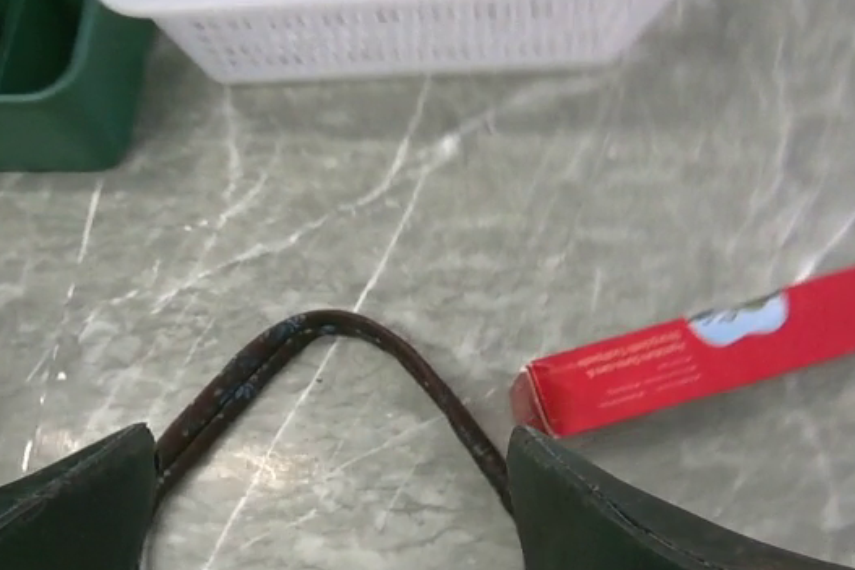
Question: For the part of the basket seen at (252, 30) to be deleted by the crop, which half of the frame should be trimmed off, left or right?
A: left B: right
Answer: A

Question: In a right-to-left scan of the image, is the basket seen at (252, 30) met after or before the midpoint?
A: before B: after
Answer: B

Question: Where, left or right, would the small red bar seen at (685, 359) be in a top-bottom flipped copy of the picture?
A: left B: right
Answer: B

